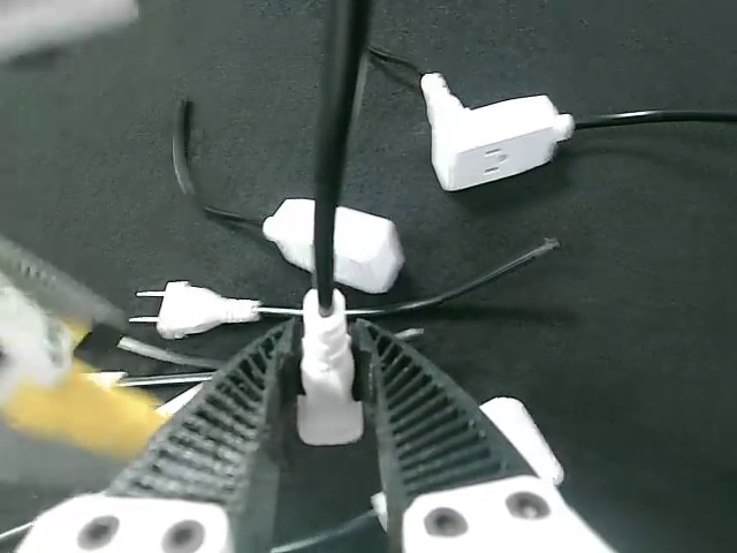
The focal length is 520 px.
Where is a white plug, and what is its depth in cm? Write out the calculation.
Location: (325, 403)
Edges: (301, 367), (354, 367)
Apparent span = 354 − 301 = 53 px
Physical span ≈ 1.2 cm
Distance from the camera = focal length × physical span / apparent span = 520 × 1.2 / 53 = 11.8 cm
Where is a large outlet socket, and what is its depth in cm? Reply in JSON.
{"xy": [495, 141], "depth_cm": 21.4}
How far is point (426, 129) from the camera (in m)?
0.26
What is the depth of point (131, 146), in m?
0.29
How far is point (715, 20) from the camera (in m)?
0.26
